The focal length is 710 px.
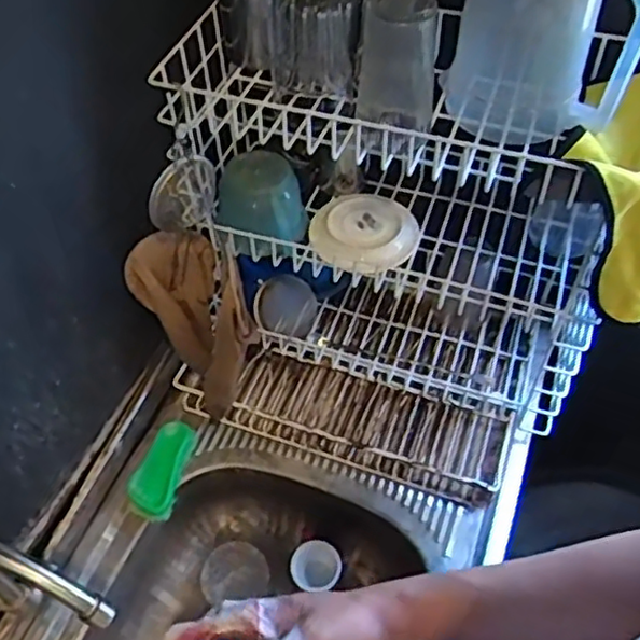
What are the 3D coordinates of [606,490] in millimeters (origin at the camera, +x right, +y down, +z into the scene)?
(478, 284, 1222)

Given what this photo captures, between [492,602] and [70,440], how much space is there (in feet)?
1.631

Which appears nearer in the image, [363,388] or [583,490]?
[363,388]

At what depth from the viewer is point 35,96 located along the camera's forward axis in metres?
0.615

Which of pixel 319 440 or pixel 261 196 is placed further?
pixel 319 440

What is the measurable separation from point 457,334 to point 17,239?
609mm

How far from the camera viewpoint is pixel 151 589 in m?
0.953

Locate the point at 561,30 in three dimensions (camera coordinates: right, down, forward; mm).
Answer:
(247, -296, 715)

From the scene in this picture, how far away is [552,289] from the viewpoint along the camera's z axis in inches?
40.60

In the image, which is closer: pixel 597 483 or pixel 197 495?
pixel 197 495

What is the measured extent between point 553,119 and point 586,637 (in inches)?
18.03

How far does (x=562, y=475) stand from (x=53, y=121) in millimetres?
989

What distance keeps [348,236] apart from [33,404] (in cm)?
39.4

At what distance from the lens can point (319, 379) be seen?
99.3cm

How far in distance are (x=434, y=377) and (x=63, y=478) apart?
1.574 feet

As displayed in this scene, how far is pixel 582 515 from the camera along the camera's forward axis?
124.3 cm

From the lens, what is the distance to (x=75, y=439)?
82.8cm

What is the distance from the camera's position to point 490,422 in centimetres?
95.8

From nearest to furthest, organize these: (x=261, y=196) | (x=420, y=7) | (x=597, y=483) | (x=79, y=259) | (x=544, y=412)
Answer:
(x=420, y=7)
(x=79, y=259)
(x=261, y=196)
(x=544, y=412)
(x=597, y=483)

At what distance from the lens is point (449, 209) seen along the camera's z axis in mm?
931

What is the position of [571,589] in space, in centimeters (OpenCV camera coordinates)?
(18.2, 19.5, 53.4)

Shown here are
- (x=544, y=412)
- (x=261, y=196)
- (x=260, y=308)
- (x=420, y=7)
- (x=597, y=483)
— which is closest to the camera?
(x=420, y=7)

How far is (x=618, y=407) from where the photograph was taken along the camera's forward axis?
1262 mm
